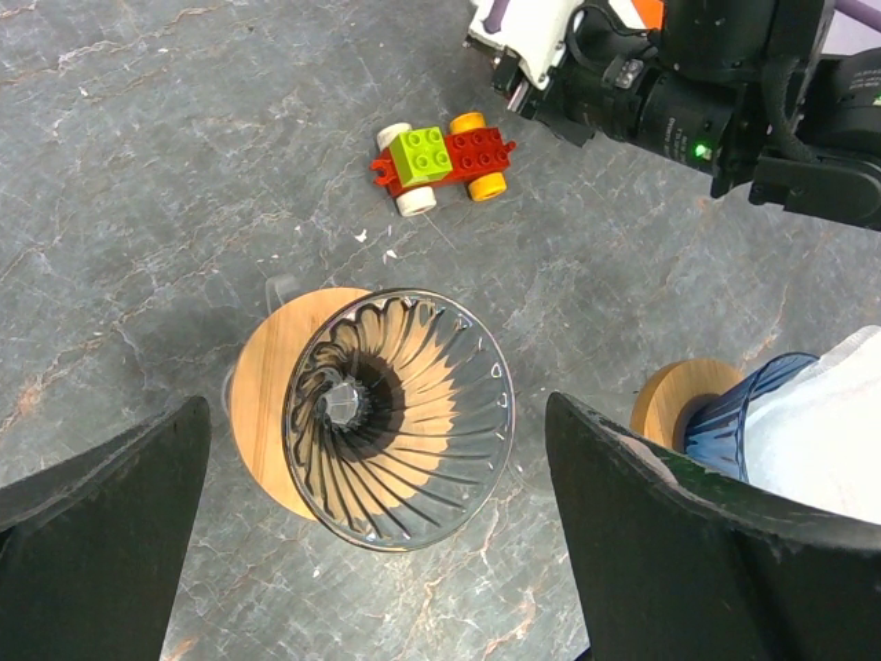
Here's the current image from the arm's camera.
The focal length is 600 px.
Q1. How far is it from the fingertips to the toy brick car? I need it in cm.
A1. 28.4 cm.

